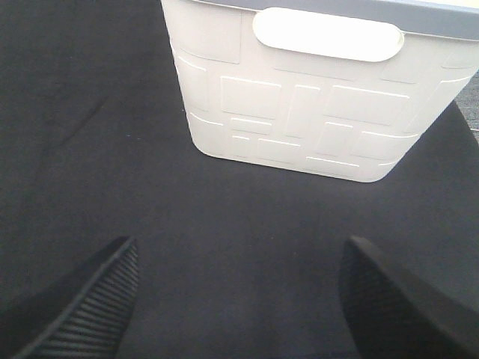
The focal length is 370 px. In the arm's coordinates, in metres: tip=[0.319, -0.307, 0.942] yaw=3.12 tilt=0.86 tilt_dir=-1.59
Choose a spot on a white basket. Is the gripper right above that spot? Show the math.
White basket: at (299, 112)
Where the gripper would land: (232, 329)
Offset right in the image ≈ 0.053 m
Offset up in the image ≈ 0.154 m
Image right, in the arm's axes = (cos(yaw), sin(yaw)) = (cos(3.12), sin(3.12)) = (-1.000, 0.022)
Image up, in the arm's axes = (-sin(yaw), cos(yaw)) = (-0.022, -1.000)
Move = offset right · image right + offset up · image up = 0.053 · (-1.000, 0.022) + 0.154 · (-0.022, -1.000) = (-0.056, -0.153) m
New position = tip + move = (0.319, -0.307) + (-0.056, -0.153) = (0.263, -0.460) m
Length of the move = √((-0.056)² + (-0.153)²) = 0.163 m
Lined up (within 0.02 m)? 0.163 ≥ 0.02, so no
